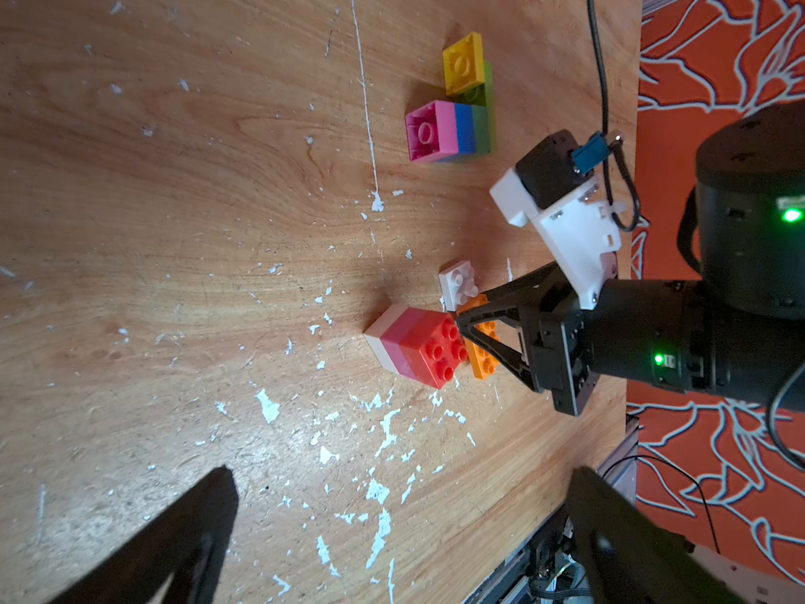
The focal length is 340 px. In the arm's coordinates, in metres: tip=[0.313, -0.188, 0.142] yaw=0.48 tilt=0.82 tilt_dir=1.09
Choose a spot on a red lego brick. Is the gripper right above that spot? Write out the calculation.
Red lego brick: at (432, 347)
Going straight down, the gripper lands at: (253, 383)
Gap right in the picture ~ 0.079 m
Gap up in the picture ~ 0.017 m
Picture right, in the arm's axes = (cos(yaw), sin(yaw)) = (cos(0.48), sin(0.48)) = (0.887, 0.462)
Picture up, in the arm's axes = (-sin(yaw), cos(yaw)) = (-0.462, 0.887)
Move = gap right * picture right + gap up * picture up = 0.079 * (0.887, 0.462) + 0.017 * (-0.462, 0.887) = (0.062, 0.052) m
New position = tip + move = (0.313, -0.188) + (0.062, 0.052) = (0.375, -0.136) m
Distance to move = sqrt(0.062**2 + 0.052**2) = 0.081 m
Lined up (within 0.02 m)? 0.081 >= 0.02, so no
